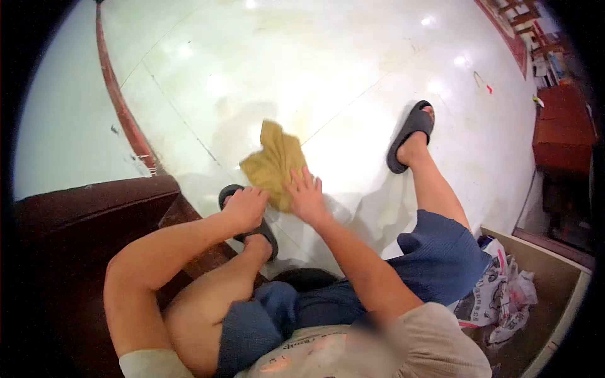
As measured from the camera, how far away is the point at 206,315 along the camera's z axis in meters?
0.201

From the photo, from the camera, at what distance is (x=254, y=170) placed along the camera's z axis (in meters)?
0.536

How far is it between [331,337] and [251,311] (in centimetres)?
14.7

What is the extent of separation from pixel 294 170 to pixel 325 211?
15.5cm

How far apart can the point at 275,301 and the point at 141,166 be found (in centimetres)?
53.3

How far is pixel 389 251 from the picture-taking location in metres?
0.617

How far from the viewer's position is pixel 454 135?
58.7cm

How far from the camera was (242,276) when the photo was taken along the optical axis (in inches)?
13.75

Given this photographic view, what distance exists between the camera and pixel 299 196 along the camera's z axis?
0.519 m

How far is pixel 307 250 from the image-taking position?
0.594 m

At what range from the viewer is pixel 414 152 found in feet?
1.648

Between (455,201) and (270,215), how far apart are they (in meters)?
0.506

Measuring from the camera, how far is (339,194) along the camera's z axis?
1.983 feet

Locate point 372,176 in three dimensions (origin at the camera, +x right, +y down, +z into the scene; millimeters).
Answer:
(200, -36, 594)

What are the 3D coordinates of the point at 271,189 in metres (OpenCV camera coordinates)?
(-0.109, 0.005, 0.544)

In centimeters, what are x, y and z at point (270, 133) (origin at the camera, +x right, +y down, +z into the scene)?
(-11.2, -15.5, 53.7)
